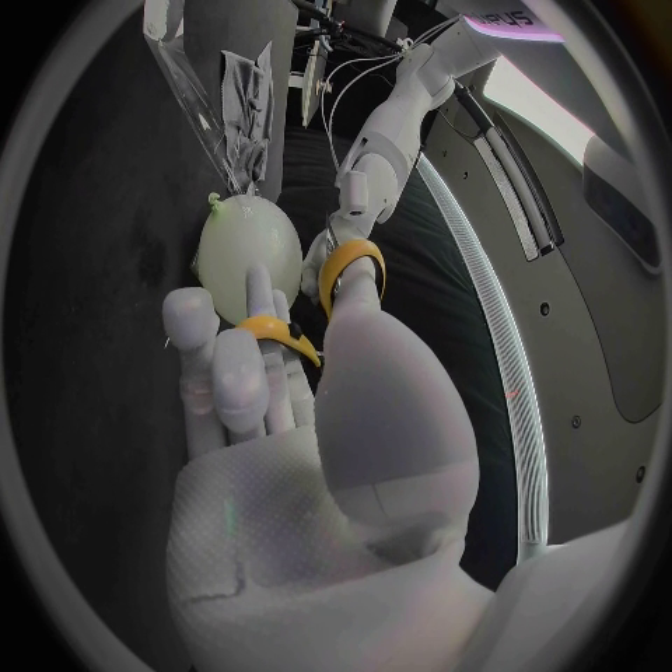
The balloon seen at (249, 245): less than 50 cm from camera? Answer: yes
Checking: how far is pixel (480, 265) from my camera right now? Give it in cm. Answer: 132.0 cm
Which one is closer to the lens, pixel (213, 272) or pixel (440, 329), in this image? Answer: pixel (213, 272)
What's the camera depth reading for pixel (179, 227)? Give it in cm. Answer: 17.8 cm
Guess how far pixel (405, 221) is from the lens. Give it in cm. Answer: 144.8 cm
